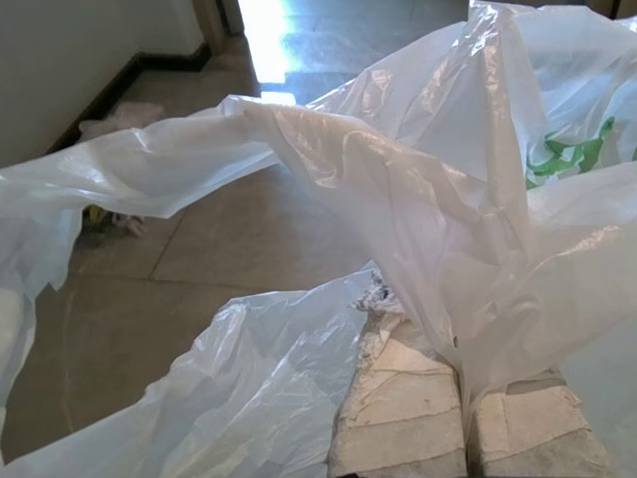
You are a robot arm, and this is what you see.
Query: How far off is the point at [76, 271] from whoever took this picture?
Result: 42.8 in.
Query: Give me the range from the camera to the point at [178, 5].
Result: 60.5 in.
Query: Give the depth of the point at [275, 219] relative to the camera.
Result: 44.7 in.
